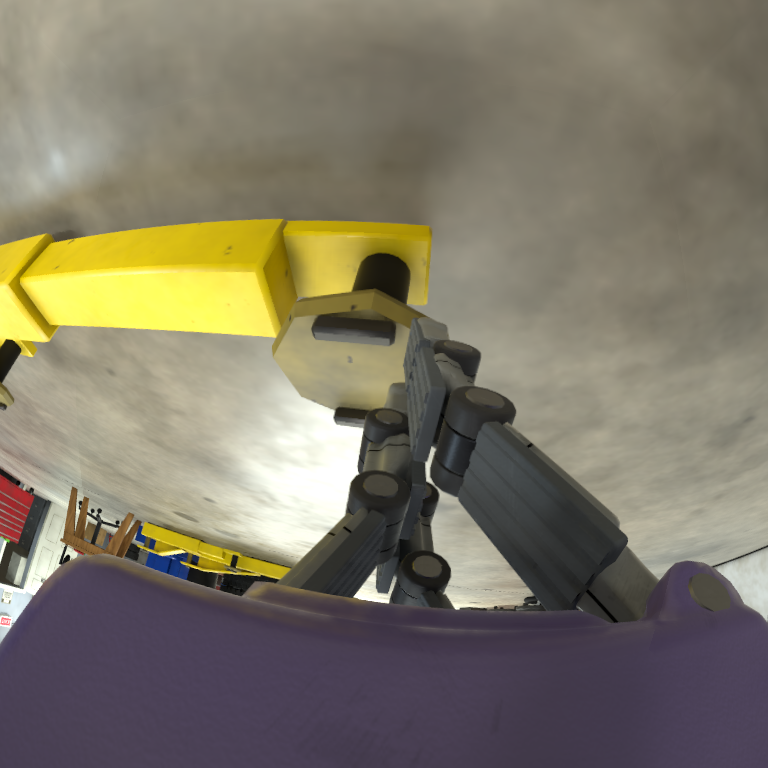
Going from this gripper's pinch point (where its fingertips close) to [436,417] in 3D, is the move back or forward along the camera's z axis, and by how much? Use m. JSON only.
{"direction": "back", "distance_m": 0.058}

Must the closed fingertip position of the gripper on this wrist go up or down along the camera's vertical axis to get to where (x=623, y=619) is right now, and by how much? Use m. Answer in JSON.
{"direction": "down", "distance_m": 0.019}

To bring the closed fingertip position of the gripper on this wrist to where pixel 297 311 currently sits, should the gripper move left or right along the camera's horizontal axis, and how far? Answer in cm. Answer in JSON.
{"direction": "left", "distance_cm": 6.3}

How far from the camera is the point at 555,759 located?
17mm

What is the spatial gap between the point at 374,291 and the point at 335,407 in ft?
0.406

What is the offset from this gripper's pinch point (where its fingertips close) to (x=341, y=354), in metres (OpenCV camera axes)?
(-0.037, -0.035, 0.116)

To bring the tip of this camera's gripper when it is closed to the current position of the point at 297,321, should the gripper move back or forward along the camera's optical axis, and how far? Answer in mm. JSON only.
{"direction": "forward", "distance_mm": 95}

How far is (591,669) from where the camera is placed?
0.96 inches

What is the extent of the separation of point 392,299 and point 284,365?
99 millimetres

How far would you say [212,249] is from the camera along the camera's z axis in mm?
306

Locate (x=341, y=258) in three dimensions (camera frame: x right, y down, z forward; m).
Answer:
(-0.038, -0.112, 0.337)

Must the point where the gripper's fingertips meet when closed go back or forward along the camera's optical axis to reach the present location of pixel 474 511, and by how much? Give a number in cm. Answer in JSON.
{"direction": "back", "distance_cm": 7.1}

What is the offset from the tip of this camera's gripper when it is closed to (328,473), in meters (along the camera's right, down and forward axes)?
(-0.150, 0.213, 0.827)

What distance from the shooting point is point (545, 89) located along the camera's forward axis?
9.37 inches

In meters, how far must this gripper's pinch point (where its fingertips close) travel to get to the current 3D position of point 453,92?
0.283

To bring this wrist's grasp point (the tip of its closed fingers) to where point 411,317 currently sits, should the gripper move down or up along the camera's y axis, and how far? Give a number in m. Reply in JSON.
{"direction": "up", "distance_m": 0.055}

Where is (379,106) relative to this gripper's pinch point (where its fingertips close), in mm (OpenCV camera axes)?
(-12, -252, 131)

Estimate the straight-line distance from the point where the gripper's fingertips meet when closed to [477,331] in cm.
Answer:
36.9

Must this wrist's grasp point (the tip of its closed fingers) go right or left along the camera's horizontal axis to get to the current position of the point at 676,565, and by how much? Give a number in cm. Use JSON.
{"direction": "right", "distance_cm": 3.2}

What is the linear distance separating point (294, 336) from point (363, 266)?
0.344 feet
